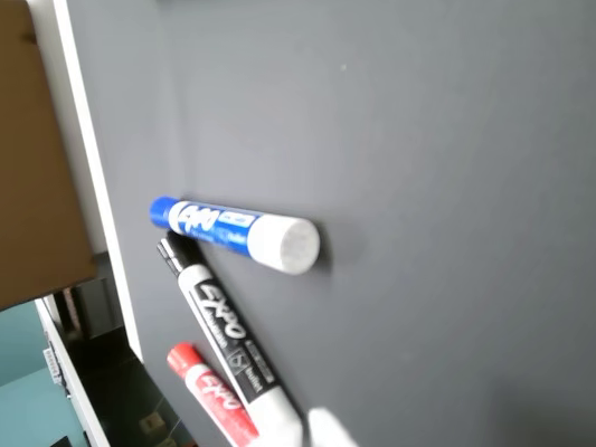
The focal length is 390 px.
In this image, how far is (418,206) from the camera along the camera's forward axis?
3.97 inches

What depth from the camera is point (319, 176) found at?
126mm

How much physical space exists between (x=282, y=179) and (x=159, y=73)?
0.339 ft

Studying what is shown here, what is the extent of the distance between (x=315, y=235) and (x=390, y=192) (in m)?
0.035

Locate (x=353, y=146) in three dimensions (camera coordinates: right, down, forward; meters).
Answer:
(0.016, -0.022, 0.112)

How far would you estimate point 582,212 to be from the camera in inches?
2.93

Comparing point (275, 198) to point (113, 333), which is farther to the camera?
point (113, 333)

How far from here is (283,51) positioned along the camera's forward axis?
0.123 metres

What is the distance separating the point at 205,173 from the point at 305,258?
80 mm

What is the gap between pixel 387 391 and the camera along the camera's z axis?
5.06 inches

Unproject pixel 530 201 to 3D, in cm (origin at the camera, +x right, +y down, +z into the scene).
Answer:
(4.7, -0.4, 8.1)

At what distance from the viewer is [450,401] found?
0.360 feet

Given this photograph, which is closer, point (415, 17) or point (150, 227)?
point (415, 17)

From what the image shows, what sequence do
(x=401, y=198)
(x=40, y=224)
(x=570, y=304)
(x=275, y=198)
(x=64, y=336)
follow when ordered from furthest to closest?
(x=64, y=336) → (x=40, y=224) → (x=275, y=198) → (x=401, y=198) → (x=570, y=304)

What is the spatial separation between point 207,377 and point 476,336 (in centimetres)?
18.9

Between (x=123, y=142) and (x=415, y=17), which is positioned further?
(x=123, y=142)

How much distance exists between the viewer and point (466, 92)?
0.085 m

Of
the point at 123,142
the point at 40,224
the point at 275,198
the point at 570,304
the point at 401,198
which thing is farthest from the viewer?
the point at 40,224

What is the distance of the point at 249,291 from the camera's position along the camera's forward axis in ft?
0.606

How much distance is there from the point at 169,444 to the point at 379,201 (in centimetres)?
255.3

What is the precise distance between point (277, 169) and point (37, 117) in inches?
22.41

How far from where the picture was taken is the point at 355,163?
11.3 cm

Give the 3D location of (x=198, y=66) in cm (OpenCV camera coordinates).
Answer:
(-4.2, -6.7, 16.4)
